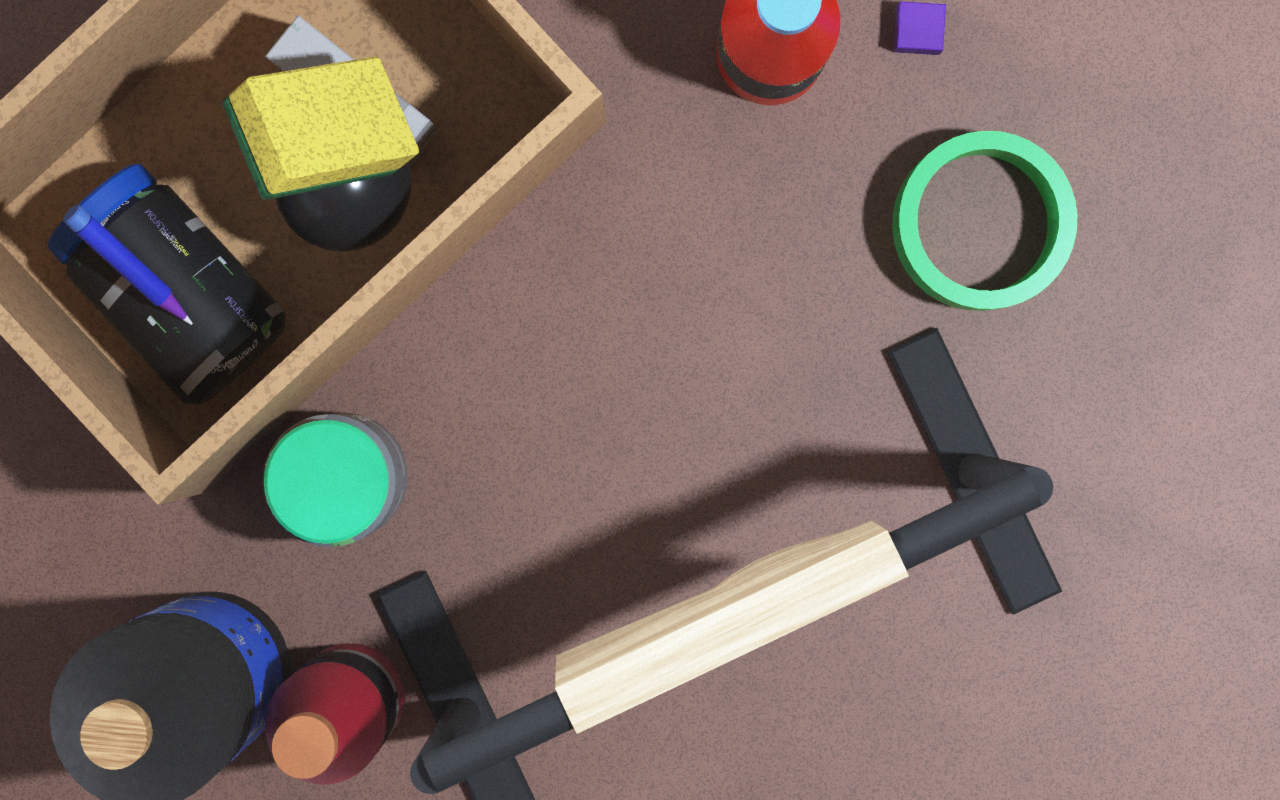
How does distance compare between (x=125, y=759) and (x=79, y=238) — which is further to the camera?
(x=79, y=238)

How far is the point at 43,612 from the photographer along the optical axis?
1.703 m

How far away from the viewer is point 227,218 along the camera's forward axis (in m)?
1.698

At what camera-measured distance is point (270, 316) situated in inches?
64.62

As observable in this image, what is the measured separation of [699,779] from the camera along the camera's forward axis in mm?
1702

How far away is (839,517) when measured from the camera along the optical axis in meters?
1.701

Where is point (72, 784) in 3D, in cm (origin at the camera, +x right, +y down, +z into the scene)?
(-31.3, 21.2, 170.3)

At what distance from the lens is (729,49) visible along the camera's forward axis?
1.561m

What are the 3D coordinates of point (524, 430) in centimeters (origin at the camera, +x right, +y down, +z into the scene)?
(-6.4, 1.7, 170.1)

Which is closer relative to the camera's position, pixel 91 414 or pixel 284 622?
pixel 91 414

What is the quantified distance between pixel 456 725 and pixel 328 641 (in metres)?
0.163

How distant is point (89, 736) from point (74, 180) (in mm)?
415

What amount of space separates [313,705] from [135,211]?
0.964ft

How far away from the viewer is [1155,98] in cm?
169.9

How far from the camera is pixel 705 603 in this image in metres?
1.471

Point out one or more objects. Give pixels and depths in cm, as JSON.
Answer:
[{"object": "jar", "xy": [334, 478], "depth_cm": 159.3}]

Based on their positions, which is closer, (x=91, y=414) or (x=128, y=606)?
(x=91, y=414)

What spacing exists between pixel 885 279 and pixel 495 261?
21.5cm
